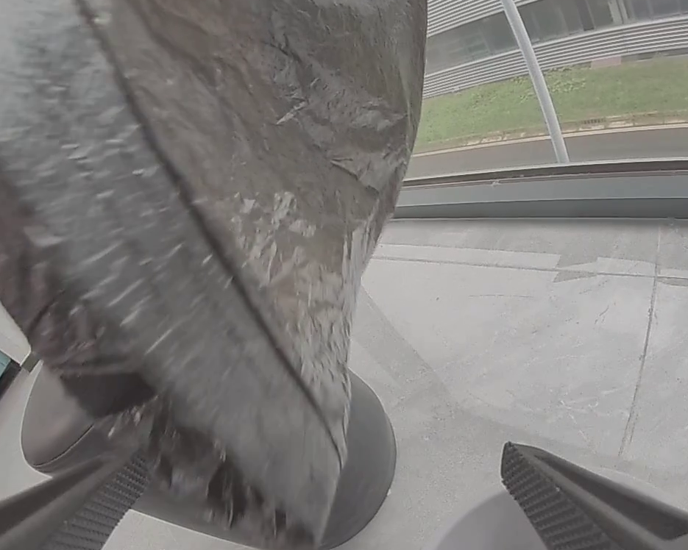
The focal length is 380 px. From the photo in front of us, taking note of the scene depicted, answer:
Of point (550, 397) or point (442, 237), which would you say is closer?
point (550, 397)

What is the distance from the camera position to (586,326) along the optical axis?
541mm

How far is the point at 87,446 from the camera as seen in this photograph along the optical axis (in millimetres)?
258

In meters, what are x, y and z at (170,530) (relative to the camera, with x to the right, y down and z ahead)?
(-0.370, 0.564, 0.693)

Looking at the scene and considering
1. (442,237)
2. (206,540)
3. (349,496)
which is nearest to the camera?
(349,496)

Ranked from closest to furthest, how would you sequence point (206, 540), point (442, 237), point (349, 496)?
point (349, 496) < point (206, 540) < point (442, 237)

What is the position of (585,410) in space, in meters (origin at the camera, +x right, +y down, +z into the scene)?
(0.334, 0.187, 0.466)

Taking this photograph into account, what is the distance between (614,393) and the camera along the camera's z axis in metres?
0.455

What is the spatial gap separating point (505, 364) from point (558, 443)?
153 millimetres

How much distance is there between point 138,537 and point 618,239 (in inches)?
47.01

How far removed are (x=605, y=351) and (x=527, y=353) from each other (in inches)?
4.70

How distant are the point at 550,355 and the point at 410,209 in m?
0.504

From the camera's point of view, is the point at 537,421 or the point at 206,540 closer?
the point at 537,421

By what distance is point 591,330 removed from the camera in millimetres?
532

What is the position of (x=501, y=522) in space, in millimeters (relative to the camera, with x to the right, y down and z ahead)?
(147, 227, 304)

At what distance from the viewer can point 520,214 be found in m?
0.747

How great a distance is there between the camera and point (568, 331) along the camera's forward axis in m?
0.553

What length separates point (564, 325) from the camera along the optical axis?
0.565 m

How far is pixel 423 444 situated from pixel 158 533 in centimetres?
64.2

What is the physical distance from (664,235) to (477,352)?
0.386 metres

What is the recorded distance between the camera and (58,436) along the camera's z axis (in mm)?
259

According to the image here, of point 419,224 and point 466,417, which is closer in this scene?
point 466,417

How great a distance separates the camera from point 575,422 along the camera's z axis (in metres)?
0.465
